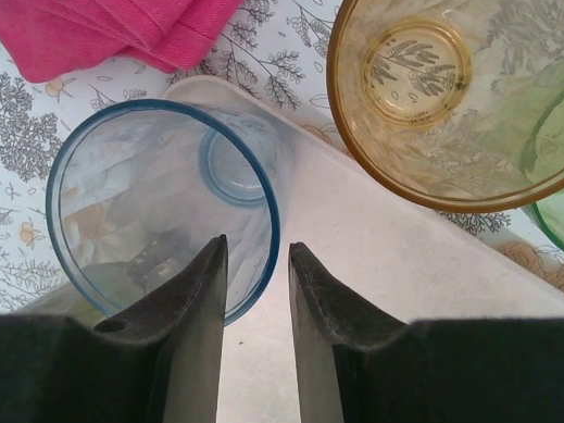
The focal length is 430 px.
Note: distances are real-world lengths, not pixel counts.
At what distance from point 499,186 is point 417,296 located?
162mm

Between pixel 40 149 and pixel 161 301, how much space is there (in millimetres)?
263

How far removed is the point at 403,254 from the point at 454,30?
135 mm

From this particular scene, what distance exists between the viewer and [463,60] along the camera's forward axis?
0.791 feet

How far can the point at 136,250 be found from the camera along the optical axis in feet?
0.62

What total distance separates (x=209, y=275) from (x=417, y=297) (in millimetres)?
209

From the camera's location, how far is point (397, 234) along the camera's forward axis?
0.27m

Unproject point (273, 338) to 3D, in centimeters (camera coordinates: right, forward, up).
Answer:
(-0.6, 30.7, -9.0)

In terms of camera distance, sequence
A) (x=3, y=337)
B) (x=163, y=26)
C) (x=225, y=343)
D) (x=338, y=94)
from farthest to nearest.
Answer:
(x=225, y=343) > (x=163, y=26) > (x=338, y=94) > (x=3, y=337)

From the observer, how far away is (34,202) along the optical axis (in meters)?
0.31

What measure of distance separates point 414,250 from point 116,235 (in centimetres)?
18.0

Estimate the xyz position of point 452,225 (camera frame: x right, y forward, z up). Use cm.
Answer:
(10.3, 26.3, -0.8)

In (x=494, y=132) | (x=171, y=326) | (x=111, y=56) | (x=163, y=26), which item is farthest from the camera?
(x=111, y=56)

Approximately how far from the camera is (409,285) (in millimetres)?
281

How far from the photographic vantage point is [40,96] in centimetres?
28.6

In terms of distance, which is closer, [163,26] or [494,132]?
[163,26]

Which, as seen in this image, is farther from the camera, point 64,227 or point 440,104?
point 440,104

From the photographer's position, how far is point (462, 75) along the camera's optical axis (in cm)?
24.4

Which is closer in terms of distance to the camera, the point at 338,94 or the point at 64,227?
the point at 338,94

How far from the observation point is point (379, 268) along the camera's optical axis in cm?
28.1

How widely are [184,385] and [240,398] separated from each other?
0.28m

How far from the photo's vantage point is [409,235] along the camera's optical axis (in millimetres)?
271

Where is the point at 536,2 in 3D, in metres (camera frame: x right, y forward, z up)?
(0.136, 0.228, 0.112)
